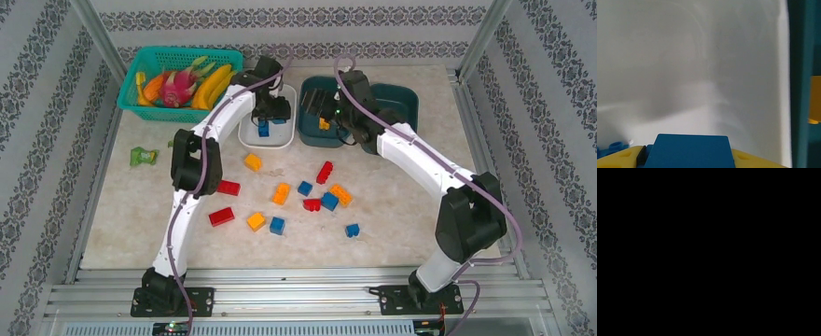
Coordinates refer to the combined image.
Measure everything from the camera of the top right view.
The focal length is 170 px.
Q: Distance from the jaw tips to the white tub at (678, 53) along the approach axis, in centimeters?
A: 6.2 centimeters.
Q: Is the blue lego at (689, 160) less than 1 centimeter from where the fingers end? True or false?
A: False.
